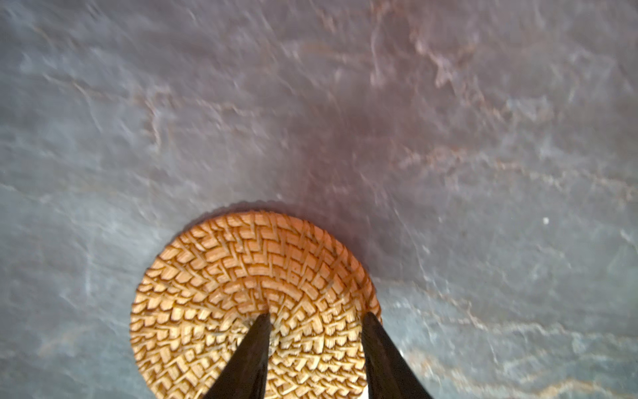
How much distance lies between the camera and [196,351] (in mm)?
98

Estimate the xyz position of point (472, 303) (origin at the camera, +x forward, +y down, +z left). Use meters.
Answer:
(0.107, 0.047, -0.074)

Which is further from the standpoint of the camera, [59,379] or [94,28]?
[59,379]

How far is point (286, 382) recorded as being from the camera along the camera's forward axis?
101mm

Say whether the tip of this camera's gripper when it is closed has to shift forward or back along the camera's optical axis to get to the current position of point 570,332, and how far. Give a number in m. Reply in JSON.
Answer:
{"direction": "forward", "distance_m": 0.019}

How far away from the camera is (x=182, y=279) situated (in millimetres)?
92

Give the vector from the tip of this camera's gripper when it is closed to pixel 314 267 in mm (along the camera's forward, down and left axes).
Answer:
(0, -24, 0)

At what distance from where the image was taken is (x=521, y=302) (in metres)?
0.108

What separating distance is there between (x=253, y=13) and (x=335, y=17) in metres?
0.030

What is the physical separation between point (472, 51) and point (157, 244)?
14.5cm

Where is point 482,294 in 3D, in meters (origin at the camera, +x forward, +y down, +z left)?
(0.106, 0.043, -0.079)

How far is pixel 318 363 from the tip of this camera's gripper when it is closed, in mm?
19

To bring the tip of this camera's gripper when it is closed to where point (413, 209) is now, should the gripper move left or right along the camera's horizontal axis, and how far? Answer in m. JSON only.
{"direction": "right", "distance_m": 0.042}

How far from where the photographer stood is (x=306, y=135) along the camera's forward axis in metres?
0.089

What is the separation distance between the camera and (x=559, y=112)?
0.303 ft

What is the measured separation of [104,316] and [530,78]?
0.201m

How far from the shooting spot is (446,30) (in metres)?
0.084

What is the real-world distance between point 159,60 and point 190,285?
81 mm

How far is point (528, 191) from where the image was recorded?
0.321ft

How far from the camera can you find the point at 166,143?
0.283 feet

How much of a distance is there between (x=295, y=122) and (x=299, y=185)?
2.3cm

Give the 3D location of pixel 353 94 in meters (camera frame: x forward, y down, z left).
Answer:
(0.087, -0.037, -0.014)

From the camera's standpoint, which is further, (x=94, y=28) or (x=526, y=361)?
(x=526, y=361)

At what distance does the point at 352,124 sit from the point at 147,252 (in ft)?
0.321
